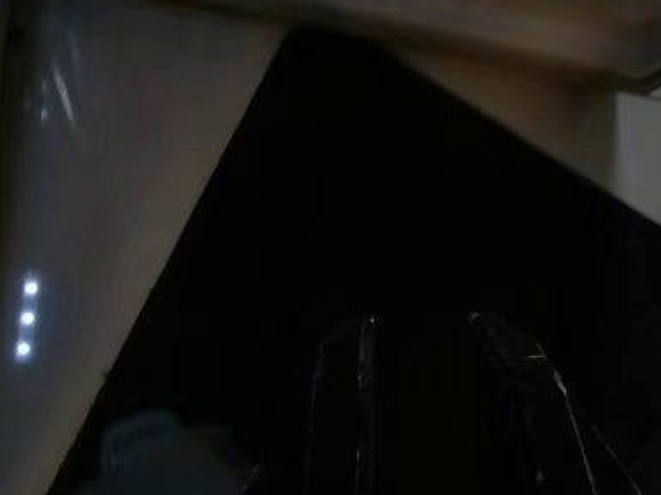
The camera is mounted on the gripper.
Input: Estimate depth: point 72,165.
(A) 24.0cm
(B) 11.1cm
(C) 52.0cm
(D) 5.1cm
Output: C
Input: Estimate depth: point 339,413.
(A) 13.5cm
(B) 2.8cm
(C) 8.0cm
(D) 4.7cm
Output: C
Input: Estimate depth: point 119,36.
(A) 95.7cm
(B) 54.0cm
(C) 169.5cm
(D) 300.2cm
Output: B
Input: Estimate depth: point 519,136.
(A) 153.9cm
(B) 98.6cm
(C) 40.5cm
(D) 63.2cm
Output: D
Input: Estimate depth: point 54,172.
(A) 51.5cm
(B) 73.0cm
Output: A
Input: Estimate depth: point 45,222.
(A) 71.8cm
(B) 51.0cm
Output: B
